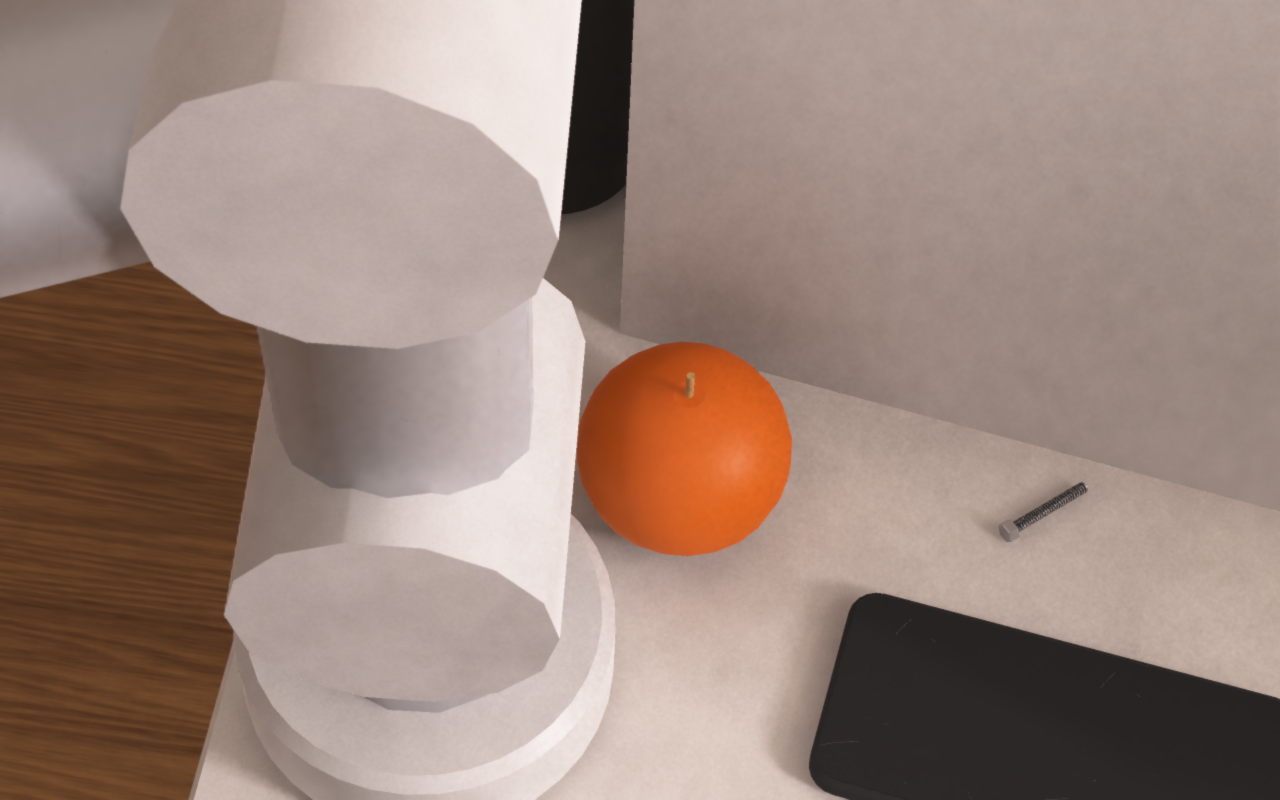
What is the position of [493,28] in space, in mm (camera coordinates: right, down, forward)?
(-28, -71, 451)

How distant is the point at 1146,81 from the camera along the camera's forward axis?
0.625 metres

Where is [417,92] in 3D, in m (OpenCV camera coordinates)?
(-0.041, -0.056, 0.433)

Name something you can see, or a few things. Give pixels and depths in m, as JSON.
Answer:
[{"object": "bolt", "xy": [1039, 512], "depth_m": 0.756}]

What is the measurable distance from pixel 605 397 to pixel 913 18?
15.7cm

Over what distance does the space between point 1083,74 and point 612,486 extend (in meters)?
0.188

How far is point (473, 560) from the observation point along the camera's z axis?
57.5 cm

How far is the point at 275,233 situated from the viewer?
46.7cm

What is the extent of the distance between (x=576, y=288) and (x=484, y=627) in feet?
0.737

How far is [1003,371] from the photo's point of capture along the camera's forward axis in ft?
2.453

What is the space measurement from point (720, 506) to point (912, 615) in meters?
0.073

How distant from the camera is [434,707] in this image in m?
0.675

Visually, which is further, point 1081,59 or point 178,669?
point 178,669

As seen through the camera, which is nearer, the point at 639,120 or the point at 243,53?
the point at 243,53

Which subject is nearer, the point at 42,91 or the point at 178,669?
the point at 42,91

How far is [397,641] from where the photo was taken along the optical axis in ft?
2.005

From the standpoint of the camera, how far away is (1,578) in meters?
1.633

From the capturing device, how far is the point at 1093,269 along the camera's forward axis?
694 millimetres
